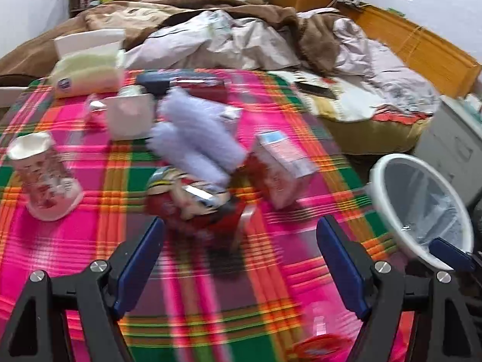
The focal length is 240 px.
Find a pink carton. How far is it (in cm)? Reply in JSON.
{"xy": [282, 169], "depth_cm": 22.9}
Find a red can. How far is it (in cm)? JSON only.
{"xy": [193, 202], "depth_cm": 17.9}
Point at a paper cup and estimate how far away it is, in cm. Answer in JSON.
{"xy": [45, 177], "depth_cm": 16.1}
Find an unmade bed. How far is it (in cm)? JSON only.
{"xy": [243, 36], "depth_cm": 74.7}
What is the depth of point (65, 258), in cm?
15.8
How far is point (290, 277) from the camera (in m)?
0.191
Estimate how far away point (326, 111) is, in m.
0.701
